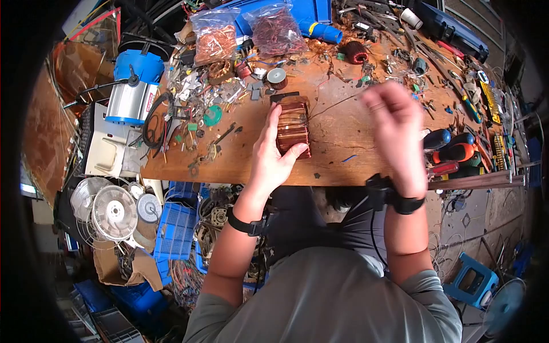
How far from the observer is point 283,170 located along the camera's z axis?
0.306m

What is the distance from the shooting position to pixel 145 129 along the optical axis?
52.8cm

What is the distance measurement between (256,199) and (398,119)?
25.6 centimetres

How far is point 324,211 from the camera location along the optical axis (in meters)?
1.087

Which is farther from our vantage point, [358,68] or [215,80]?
[215,80]

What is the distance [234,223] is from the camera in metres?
0.323

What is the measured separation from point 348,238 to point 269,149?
0.384 metres

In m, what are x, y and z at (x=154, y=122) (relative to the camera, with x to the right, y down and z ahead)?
(-0.567, -0.204, 0.564)

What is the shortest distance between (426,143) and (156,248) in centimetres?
133.4

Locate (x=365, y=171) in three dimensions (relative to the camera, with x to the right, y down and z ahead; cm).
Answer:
(18.9, 0.2, 40.2)

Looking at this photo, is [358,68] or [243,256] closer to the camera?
[243,256]

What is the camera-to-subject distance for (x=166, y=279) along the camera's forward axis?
1101 mm

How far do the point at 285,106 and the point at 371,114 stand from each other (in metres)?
0.174

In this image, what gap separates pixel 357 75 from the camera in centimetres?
41.5

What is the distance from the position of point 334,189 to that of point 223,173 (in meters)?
0.714

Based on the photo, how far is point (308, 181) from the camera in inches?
16.75

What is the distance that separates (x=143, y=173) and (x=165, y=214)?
0.448 metres

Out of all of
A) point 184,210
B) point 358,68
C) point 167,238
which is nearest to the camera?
point 358,68

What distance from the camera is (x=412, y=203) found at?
0.675 feet

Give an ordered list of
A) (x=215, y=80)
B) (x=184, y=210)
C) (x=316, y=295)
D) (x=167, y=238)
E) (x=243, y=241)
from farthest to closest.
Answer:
1. (x=184, y=210)
2. (x=167, y=238)
3. (x=215, y=80)
4. (x=243, y=241)
5. (x=316, y=295)

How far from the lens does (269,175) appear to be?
299mm

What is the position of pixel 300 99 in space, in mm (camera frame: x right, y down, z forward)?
(24, -144, 333)

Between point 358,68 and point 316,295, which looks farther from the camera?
point 358,68
